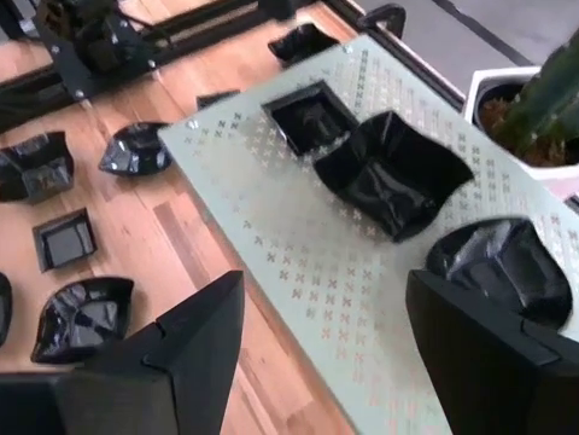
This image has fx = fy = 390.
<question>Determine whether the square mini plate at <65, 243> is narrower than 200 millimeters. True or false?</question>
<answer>True.</answer>
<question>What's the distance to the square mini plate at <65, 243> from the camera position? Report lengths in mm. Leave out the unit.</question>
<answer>437</answer>
